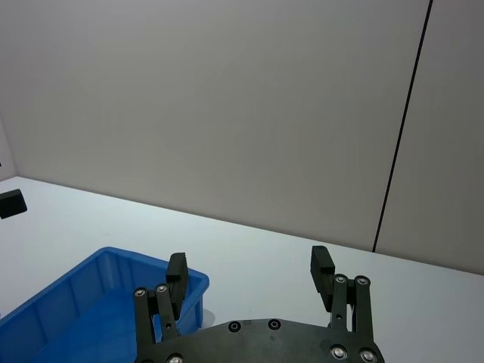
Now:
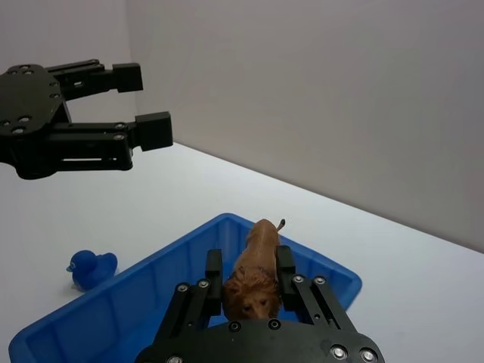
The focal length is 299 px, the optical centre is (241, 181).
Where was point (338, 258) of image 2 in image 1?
[208, 265]
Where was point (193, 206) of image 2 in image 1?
[80, 245]
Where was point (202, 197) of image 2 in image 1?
[88, 235]
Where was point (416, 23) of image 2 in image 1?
[237, 81]
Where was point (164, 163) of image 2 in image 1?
[46, 208]
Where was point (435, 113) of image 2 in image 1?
[262, 144]
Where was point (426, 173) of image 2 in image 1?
[266, 187]
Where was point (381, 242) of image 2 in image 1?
[241, 246]
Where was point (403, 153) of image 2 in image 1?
[248, 175]
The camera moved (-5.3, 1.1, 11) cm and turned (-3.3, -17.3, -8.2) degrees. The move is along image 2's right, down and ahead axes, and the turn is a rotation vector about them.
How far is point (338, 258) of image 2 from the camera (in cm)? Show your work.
Same point in image 1: (208, 265)
Lens distortion: small
Without the rotation = (208, 265) rotated by (3.3, 17.3, 8.2) degrees = (288, 248)
Shift in x = 288 − 338 = -50 px
Pixels from centre = 288 − 241 = 47 px
Depth = (focal length × move right − pixels from centre × move ahead) / shift = (299 × (-5.3) − 47 × 11) / (-50) = (-1584.7 − 517) / (-50) = -2101.7 / (-50) = 42.0 cm
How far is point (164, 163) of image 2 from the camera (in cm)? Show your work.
Same point in image 1: (46, 208)
Lens distortion: small
Without the rotation = (46, 208) rotated by (3.3, 17.3, 8.2) degrees = (156, 170)
Shift in x = 156 − 164 = -8 px, too small to triangulate
Depth by eye ≈ 66.8 cm
